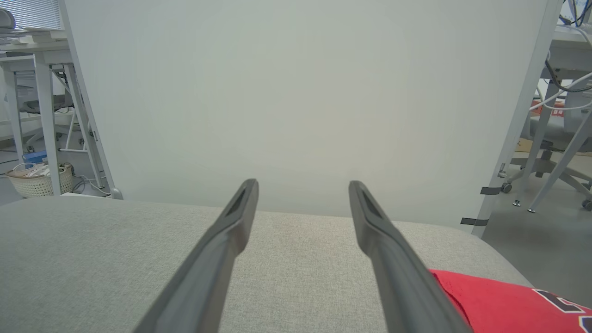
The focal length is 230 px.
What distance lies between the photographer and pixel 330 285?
0.300m

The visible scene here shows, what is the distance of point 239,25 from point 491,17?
1.818ft

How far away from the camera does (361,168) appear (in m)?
0.611

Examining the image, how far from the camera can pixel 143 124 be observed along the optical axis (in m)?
0.709

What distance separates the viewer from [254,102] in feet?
2.001

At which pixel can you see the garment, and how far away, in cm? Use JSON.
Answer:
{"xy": [504, 305], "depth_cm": 24.1}

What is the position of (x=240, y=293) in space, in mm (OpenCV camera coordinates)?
(-67, 159, 282)

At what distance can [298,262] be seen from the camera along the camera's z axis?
0.336m

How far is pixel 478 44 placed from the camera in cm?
46.5

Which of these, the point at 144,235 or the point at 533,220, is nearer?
the point at 144,235

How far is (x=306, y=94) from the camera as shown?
1.886 ft

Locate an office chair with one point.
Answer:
(562,143)

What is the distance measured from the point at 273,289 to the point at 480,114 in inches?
22.72

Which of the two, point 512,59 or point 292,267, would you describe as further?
point 512,59

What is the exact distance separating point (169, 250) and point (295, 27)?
527mm

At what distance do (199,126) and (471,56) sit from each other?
702mm

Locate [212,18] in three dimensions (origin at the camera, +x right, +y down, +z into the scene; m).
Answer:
(-0.203, -0.370, 0.555)

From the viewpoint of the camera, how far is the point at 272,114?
61.1 cm

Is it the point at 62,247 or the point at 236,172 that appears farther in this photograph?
the point at 236,172
